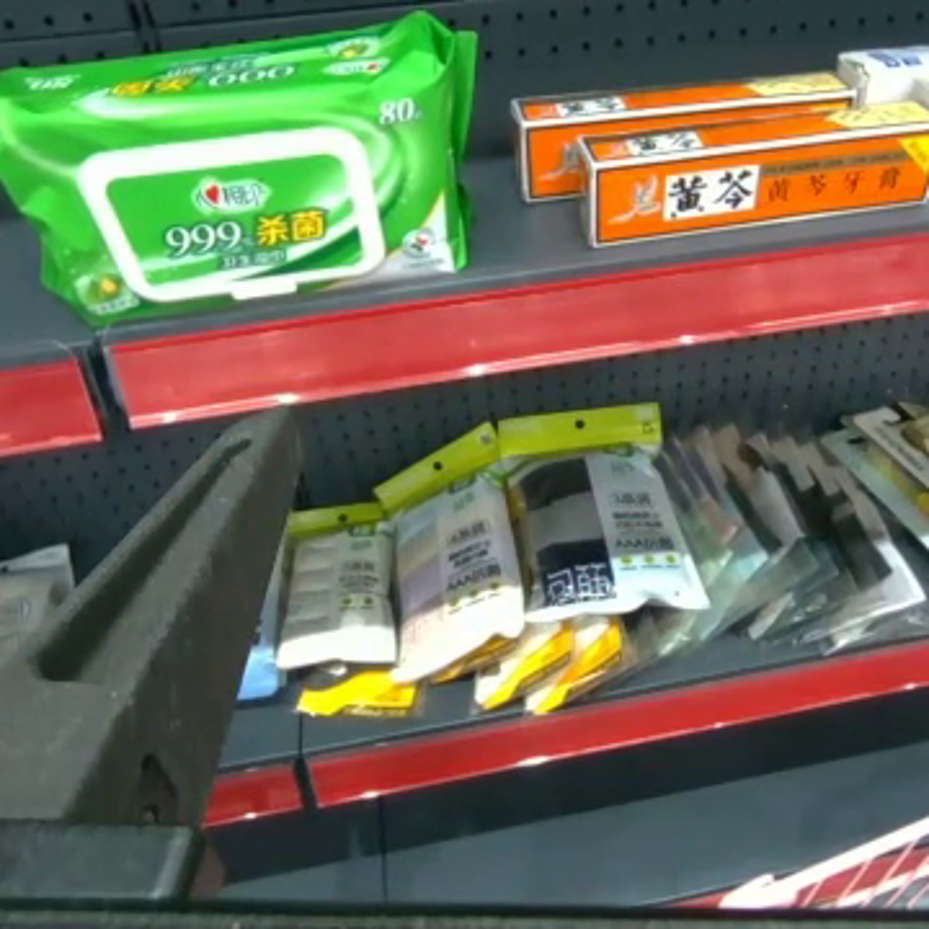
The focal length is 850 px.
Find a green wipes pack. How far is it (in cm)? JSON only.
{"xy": [233, 171], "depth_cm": 32.6}
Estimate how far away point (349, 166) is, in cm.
33.6
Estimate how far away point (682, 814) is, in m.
1.00
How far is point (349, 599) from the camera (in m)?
0.71
